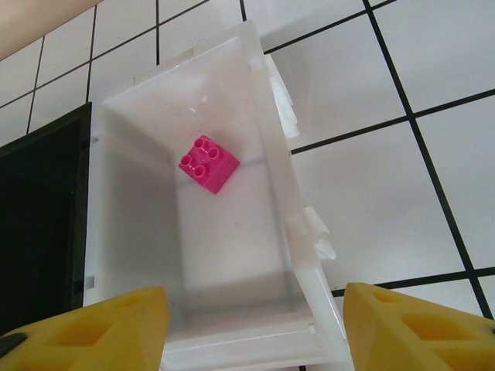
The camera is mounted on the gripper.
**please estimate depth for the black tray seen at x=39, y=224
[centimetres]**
26.7

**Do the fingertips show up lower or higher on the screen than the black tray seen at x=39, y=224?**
lower

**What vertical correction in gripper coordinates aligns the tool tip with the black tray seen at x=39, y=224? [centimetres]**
down 7.5

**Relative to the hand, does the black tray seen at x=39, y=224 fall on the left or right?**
left

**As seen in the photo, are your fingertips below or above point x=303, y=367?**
above

